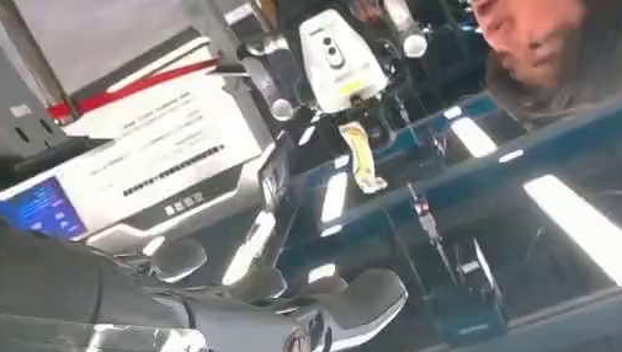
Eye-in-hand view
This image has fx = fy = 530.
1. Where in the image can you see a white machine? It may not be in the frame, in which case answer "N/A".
(157, 166)
